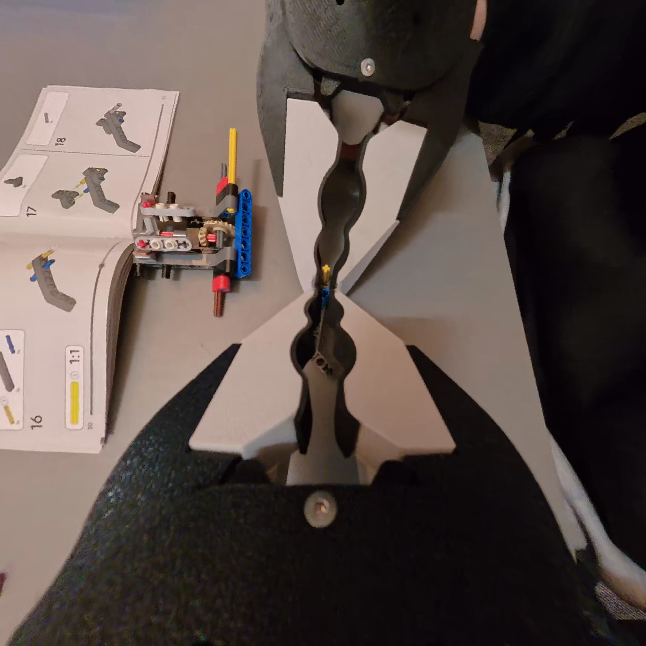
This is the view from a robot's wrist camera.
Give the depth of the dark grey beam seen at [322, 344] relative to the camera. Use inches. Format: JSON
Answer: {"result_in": 7}
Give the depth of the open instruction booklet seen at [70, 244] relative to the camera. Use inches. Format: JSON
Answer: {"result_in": 7}
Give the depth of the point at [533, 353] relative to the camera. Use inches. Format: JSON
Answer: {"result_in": 8}
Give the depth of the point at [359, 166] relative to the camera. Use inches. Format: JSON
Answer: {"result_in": 5}
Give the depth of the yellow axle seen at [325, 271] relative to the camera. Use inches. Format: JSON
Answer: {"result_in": 6}
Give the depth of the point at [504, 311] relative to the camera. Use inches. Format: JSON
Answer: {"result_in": 7}
